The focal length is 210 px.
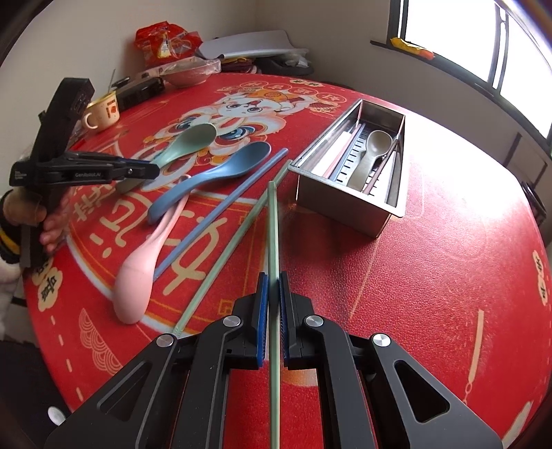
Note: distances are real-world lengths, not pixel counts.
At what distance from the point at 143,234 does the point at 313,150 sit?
6.95 inches

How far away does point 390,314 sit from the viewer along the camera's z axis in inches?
5.09

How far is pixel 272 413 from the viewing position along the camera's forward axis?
0.080 m

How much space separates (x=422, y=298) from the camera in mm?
134

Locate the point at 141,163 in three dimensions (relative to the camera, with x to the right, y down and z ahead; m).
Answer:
(-0.148, -0.075, 0.201)

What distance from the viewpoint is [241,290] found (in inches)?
5.71

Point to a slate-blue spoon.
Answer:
(221, 172)

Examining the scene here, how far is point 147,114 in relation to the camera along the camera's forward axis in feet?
1.279

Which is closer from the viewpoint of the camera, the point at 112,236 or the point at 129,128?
the point at 112,236

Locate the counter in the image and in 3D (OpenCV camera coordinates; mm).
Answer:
(449,258), at (173, 28, 154)

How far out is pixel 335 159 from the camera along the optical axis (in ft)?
0.771

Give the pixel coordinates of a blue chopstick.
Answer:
[216,212]

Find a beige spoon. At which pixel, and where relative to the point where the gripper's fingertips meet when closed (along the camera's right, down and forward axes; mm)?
(374, 148), offset (135, -144, 116)

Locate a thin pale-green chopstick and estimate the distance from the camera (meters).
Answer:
(273, 235), 0.147 meters

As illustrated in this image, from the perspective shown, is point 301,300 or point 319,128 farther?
point 319,128

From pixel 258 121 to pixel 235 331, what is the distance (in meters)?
0.321

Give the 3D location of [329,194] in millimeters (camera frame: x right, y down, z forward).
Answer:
(45, -28, 164)

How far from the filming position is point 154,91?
49.8 centimetres

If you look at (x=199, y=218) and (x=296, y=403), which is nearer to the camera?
(x=296, y=403)

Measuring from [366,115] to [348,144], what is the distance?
13.1 cm

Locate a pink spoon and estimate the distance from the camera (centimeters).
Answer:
(145, 262), 13.9 centimeters

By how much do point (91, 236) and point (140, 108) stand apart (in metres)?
0.461

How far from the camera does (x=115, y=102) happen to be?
0.355 metres
